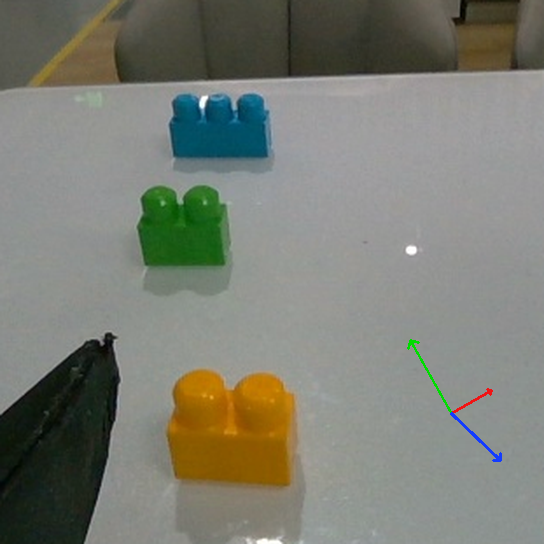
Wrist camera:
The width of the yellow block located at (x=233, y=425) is 6.5 cm.
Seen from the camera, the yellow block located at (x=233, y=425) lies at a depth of 35.7 cm.
